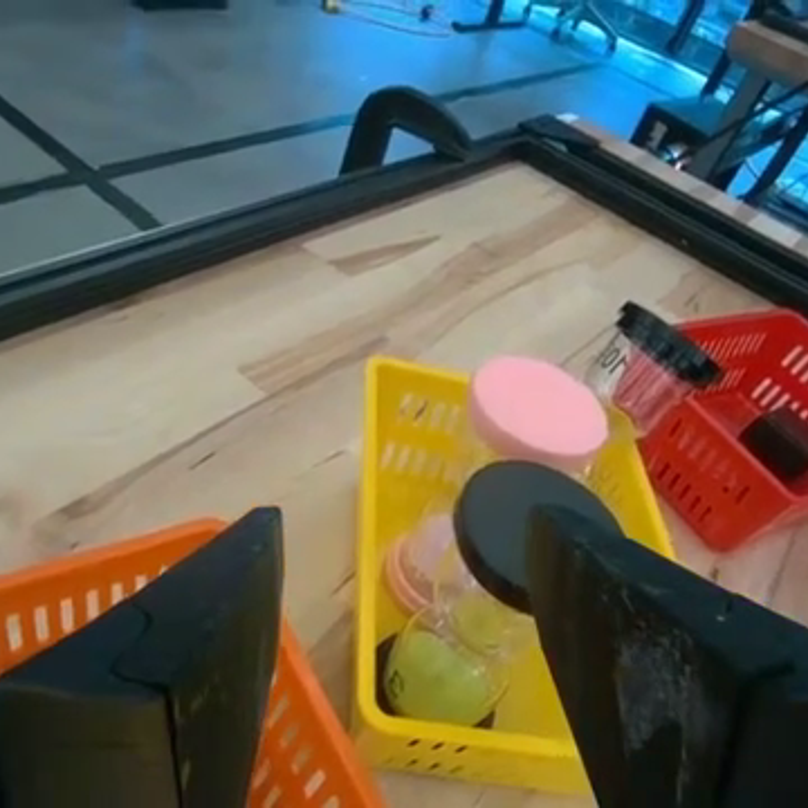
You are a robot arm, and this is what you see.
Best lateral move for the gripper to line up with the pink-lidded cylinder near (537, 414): right.
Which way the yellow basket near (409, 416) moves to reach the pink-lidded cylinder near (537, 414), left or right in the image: right.
